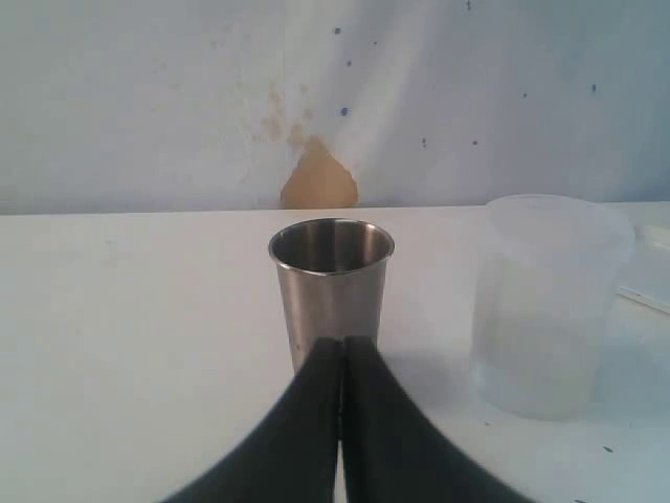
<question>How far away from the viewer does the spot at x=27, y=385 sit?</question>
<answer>15.8 inches or so.</answer>
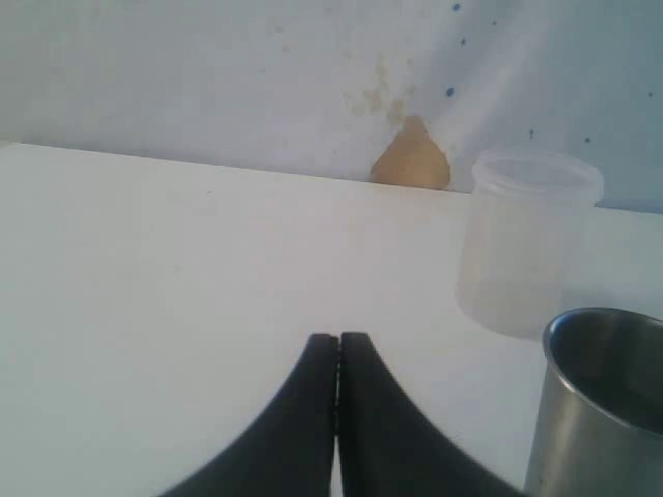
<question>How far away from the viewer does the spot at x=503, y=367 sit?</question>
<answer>16.0 inches or so.</answer>
